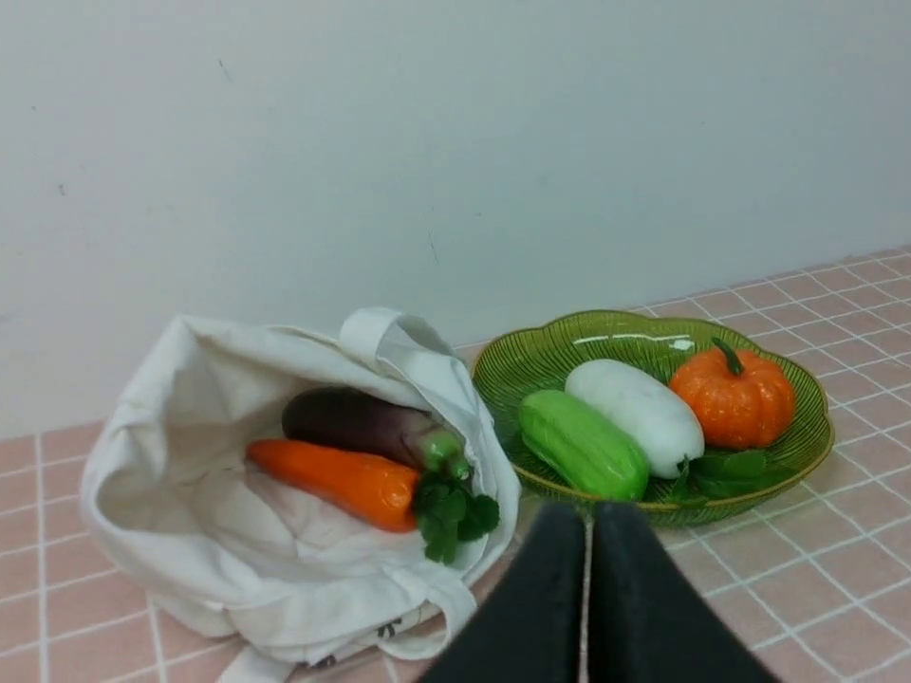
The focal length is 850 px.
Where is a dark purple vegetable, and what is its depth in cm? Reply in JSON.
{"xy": [353, 422], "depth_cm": 50.2}
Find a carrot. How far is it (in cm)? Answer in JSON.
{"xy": [339, 477], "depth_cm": 48.6}
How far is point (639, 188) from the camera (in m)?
0.729
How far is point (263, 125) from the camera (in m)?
0.558
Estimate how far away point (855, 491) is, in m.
0.558
